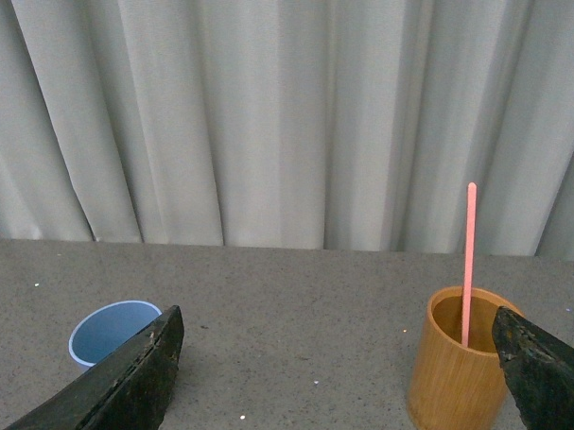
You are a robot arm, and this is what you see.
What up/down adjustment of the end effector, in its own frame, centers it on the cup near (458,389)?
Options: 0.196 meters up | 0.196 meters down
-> 0.196 meters down
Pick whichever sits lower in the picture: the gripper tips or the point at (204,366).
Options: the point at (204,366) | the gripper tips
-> the point at (204,366)
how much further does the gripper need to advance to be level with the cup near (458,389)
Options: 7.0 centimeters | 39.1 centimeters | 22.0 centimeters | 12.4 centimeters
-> 12.4 centimeters
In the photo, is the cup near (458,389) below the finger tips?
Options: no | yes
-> yes
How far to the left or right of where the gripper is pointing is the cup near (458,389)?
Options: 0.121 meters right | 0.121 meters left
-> 0.121 meters right
